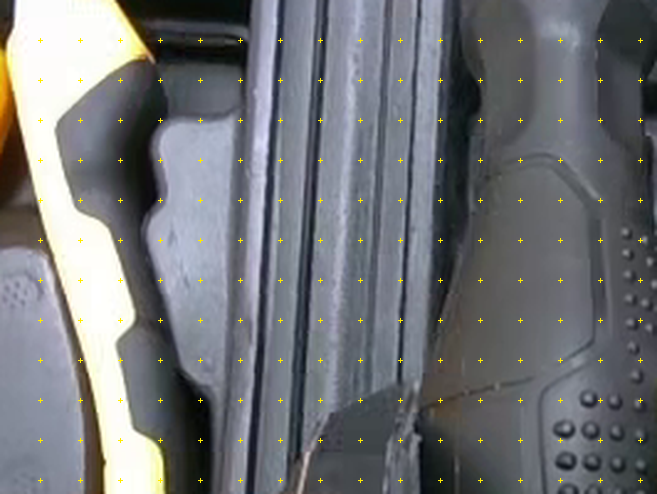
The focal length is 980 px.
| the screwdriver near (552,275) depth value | 3 in |
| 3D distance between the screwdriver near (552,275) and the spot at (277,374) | 2 in |
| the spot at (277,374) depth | 5 in |
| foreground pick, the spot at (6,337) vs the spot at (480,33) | the spot at (480,33) |
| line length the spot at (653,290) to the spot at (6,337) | 3 in |
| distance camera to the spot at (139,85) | 5 in |
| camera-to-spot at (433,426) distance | 3 in |
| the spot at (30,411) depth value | 5 in |
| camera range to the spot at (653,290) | 3 in |
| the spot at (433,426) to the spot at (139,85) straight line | 3 in |
